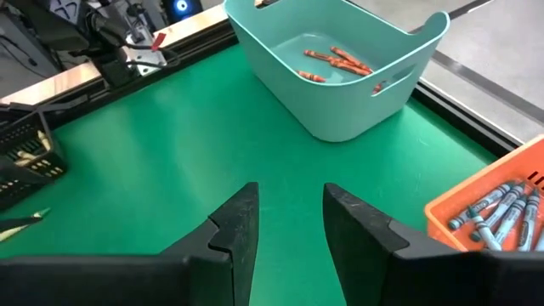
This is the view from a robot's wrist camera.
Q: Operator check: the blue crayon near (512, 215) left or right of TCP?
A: Right.
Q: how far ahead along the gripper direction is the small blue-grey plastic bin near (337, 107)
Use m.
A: 0.195 m.
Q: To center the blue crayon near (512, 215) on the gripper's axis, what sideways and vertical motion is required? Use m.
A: Right by 0.227 m / down by 0.097 m.
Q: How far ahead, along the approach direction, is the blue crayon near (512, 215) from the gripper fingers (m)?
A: 0.133 m.
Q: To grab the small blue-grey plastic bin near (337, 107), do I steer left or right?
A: Right.
